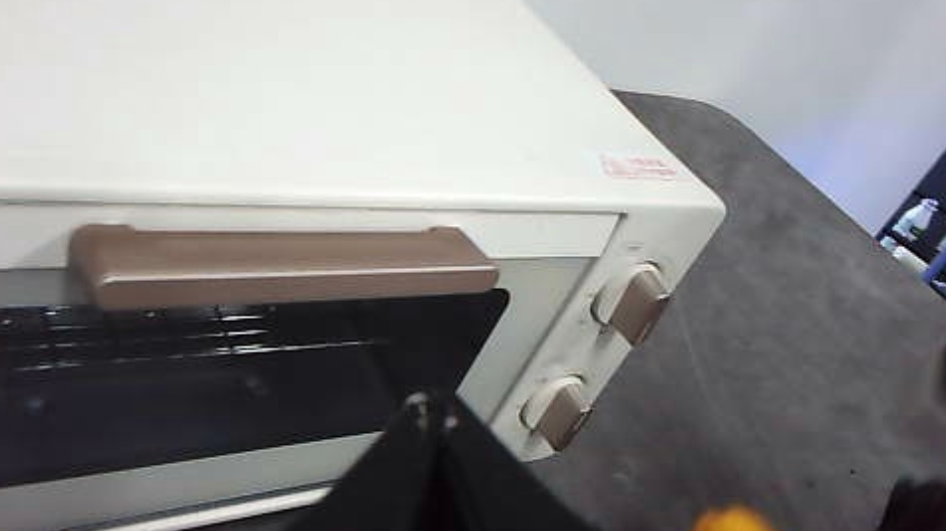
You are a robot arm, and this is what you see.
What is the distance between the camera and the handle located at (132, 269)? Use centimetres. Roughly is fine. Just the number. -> 23
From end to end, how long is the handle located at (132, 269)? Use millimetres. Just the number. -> 131
